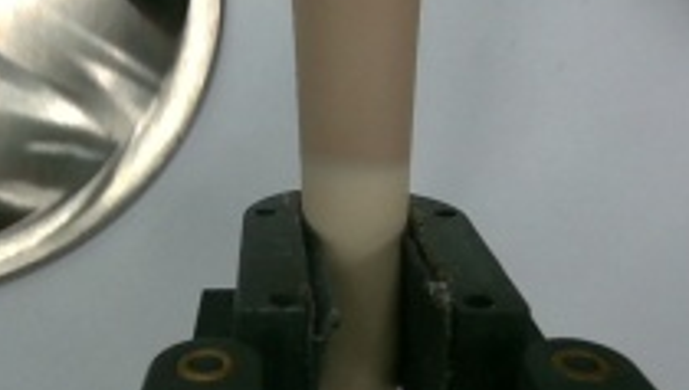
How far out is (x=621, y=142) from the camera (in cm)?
18.7

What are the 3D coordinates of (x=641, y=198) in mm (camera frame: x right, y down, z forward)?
(74, 1, 184)

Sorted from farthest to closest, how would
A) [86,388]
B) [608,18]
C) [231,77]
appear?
[608,18] → [231,77] → [86,388]

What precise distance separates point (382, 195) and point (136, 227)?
8.5 cm

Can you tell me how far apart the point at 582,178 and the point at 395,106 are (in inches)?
4.31

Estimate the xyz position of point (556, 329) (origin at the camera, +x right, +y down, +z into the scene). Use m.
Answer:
(0.049, 0.032, 0.171)

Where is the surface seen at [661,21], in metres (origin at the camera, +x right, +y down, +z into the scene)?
(0.084, -0.047, 0.198)

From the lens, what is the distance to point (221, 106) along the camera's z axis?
0.170 metres

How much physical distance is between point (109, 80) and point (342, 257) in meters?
0.094

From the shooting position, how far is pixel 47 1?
6.45 inches

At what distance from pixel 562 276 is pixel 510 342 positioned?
104 millimetres

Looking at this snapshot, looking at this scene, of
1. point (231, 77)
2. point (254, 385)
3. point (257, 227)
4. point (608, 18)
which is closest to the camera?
point (254, 385)

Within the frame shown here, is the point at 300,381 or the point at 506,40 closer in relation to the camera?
the point at 300,381

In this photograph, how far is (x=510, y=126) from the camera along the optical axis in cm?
18.2

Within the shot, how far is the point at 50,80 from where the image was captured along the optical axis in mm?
159

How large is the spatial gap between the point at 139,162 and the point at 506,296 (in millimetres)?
105

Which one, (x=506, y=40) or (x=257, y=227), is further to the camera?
(x=506, y=40)

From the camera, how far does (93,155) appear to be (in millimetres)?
157

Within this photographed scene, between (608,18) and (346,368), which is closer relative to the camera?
(346,368)

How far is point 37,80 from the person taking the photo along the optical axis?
15.8 centimetres

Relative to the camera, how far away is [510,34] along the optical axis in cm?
18.9

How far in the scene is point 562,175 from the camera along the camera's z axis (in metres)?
0.181
